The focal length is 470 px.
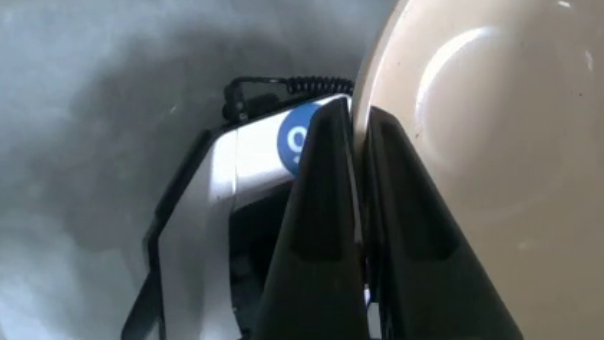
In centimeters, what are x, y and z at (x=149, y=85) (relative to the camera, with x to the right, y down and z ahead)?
(-24.1, -13.5, 74.4)

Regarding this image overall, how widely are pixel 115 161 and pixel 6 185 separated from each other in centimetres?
15.2

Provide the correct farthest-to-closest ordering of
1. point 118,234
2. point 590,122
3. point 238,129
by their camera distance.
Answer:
1. point 118,234
2. point 238,129
3. point 590,122

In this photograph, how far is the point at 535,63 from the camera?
162mm

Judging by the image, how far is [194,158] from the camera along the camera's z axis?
584 mm

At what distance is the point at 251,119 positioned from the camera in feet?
1.938

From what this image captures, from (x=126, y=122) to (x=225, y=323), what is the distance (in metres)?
0.347

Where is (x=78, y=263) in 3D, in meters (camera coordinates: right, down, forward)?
(-0.359, 0.149, 0.771)

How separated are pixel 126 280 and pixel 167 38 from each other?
41.3 centimetres

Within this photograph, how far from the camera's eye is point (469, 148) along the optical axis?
0.169 metres

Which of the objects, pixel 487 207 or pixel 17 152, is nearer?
pixel 487 207

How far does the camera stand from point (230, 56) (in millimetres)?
786

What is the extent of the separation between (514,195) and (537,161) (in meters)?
0.016

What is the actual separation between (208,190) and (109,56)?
0.294 m

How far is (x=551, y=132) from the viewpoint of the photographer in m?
0.170

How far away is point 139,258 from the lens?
0.808 meters

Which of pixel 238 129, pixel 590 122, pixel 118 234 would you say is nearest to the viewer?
pixel 590 122

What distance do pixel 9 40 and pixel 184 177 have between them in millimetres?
334

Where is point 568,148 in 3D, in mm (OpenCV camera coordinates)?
(101, -8, 171)

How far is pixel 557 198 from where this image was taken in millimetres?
174

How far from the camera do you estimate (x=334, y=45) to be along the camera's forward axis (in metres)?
0.861

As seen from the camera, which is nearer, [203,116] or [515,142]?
[515,142]

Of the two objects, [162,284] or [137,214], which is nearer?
[162,284]
